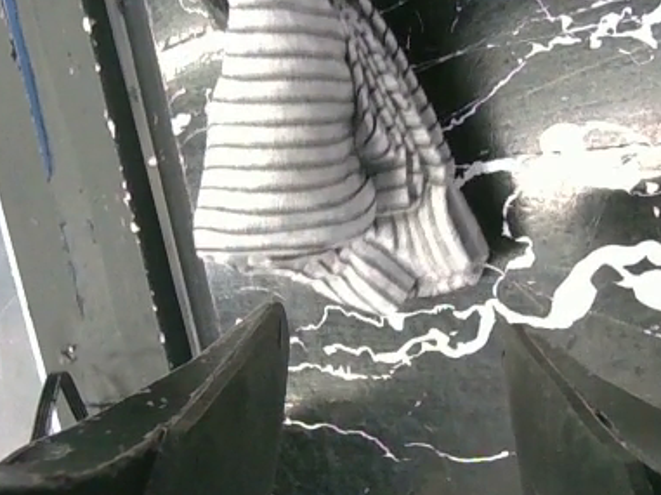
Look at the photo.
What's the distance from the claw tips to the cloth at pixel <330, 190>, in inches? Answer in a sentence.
The fingertips are 2.3in from the cloth.

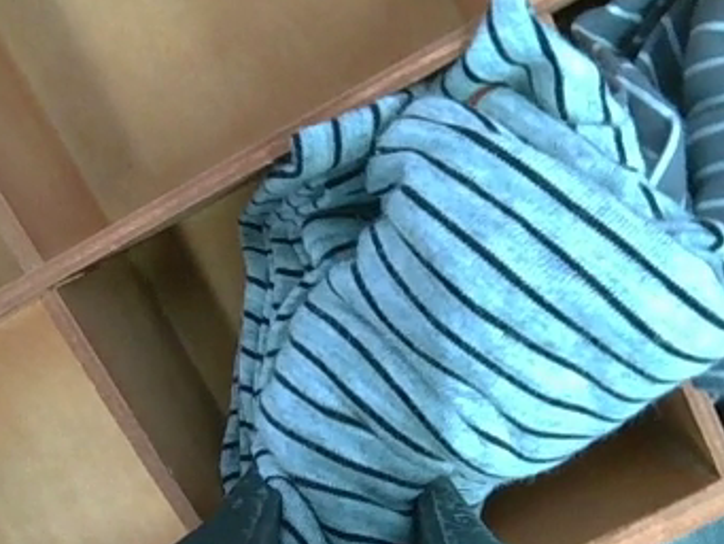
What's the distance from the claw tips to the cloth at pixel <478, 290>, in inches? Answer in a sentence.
The fingertips are 1.9in from the cloth at pixel <478, 290>.

